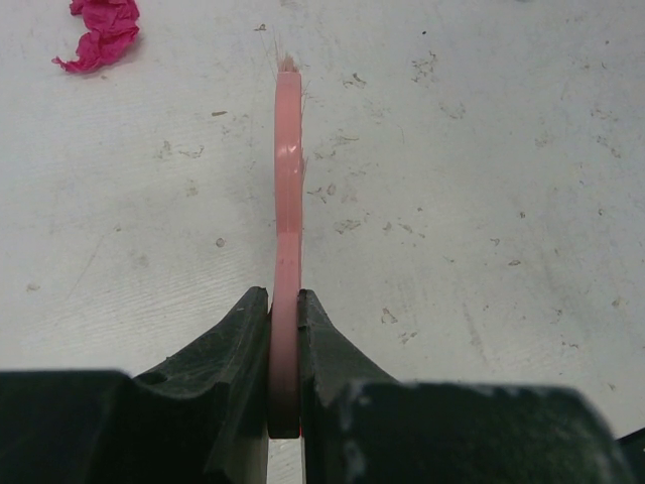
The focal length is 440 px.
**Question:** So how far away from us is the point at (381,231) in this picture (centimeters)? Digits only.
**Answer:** 36.1

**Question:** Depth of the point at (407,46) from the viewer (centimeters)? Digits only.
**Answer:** 40.9

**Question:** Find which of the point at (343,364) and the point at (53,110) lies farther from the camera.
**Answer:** point at (53,110)

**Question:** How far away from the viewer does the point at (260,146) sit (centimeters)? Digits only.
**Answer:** 35.9

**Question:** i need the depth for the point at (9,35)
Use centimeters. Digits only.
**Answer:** 34.1

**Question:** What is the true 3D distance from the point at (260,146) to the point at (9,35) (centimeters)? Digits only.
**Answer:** 22.4

